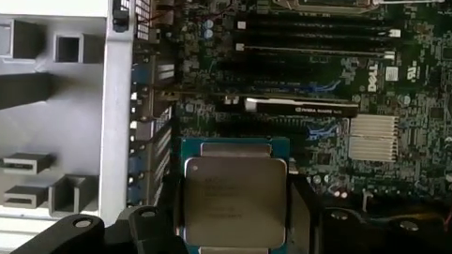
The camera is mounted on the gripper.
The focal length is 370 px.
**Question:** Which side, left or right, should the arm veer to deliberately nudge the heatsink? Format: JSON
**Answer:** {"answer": "right"}

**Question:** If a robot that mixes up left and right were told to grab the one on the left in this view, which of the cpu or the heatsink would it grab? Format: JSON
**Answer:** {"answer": "the heatsink"}

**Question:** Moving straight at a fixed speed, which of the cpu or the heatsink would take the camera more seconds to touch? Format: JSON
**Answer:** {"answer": "the heatsink"}

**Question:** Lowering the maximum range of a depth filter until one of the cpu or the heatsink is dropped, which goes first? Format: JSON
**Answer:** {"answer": "the heatsink"}

